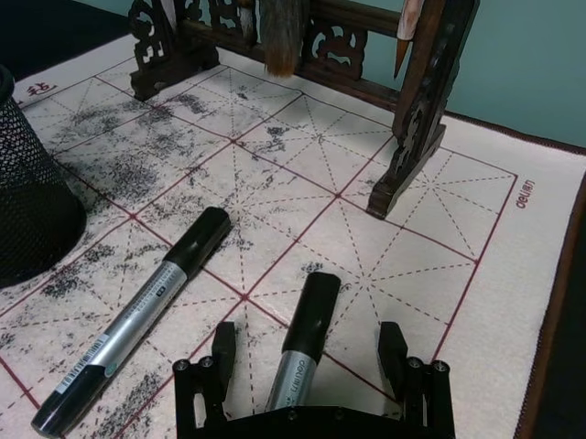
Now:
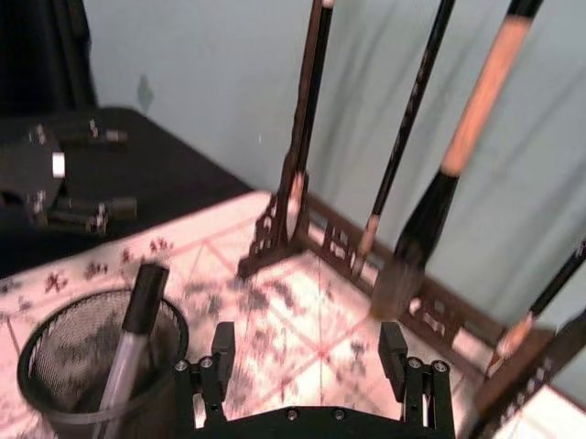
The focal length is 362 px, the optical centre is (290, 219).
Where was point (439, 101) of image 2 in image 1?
out of view
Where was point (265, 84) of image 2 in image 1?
out of view
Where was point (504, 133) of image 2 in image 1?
out of view
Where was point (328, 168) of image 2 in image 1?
out of view
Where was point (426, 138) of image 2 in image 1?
out of view
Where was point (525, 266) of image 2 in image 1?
out of view
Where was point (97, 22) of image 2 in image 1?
out of view
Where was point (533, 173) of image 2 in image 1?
out of view
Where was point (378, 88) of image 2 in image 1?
out of view
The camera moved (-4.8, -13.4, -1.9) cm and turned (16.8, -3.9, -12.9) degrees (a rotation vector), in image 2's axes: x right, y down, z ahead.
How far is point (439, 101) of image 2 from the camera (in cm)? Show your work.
In image 1: out of view, so can't triangulate
Depth ≈ 42.7 cm
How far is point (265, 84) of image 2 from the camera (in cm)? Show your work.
In image 1: out of view, so can't triangulate
Depth ≈ 61.8 cm
